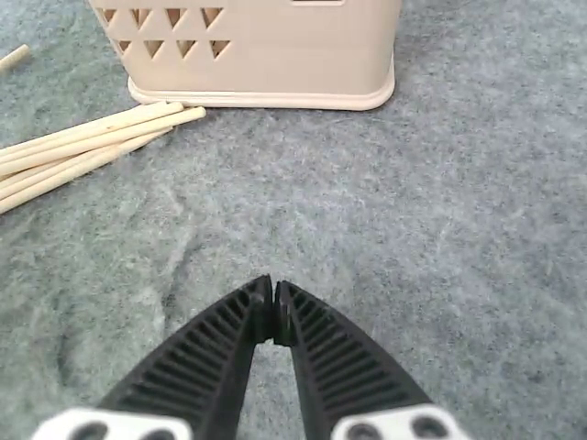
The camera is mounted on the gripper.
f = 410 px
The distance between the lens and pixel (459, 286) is 6.8in.
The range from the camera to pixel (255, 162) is 8.1in.
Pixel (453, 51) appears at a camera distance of 9.0in.
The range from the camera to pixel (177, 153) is 8.4in.
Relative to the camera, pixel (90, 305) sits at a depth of 7.1in.
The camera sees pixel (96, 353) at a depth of 6.8in.
